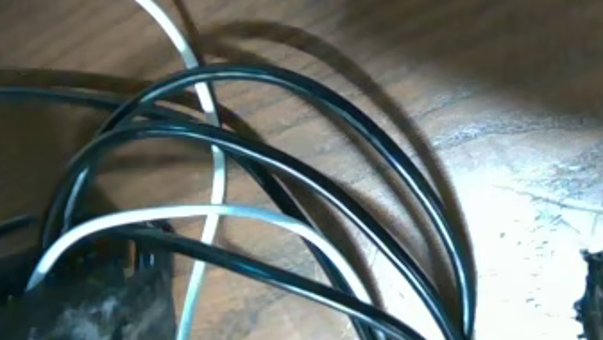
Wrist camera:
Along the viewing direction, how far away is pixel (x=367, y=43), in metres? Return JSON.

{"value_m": 0.145}

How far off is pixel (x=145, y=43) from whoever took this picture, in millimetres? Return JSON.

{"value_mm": 170}

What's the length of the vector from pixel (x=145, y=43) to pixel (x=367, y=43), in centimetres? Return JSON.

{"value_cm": 6.6}

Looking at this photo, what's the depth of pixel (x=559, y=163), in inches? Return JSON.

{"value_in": 5.3}

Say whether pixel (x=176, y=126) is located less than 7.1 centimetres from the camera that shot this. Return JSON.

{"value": false}

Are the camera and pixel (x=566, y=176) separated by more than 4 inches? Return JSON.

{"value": true}

